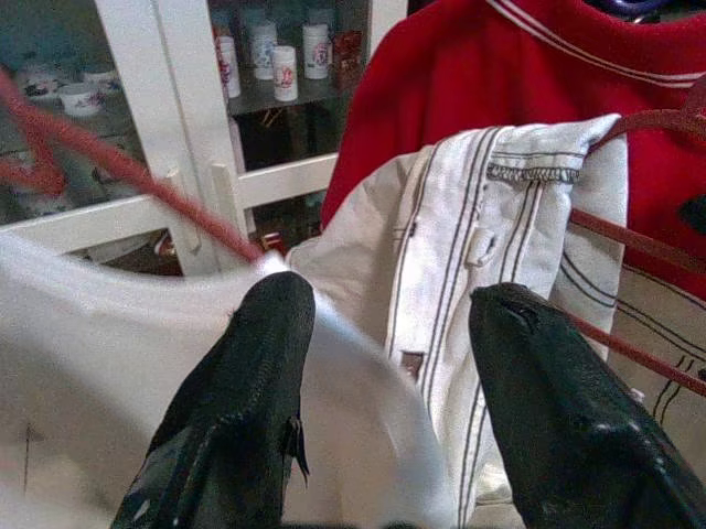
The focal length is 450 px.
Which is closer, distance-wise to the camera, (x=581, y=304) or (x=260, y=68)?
(x=581, y=304)

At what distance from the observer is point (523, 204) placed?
232 mm

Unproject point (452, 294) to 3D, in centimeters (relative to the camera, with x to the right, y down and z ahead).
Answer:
(5.4, 1.7, 25.1)

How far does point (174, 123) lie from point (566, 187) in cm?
57.1

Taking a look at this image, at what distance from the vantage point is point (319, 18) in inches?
30.11

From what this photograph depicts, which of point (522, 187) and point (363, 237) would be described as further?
point (363, 237)

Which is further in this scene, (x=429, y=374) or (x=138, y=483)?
(x=429, y=374)

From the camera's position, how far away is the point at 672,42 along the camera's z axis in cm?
25.4

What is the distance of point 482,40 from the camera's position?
1.044 feet

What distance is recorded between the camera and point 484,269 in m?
0.241

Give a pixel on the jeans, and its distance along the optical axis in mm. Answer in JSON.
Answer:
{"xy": [485, 220], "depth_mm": 244}

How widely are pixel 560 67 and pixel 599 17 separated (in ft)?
0.122

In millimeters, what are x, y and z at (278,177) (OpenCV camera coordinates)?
(-133, -151, 781)

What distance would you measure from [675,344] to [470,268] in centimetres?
12.9

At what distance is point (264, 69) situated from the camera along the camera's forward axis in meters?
0.762

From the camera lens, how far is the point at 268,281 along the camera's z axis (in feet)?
0.315

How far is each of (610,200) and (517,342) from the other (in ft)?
0.616

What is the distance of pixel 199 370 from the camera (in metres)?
0.071
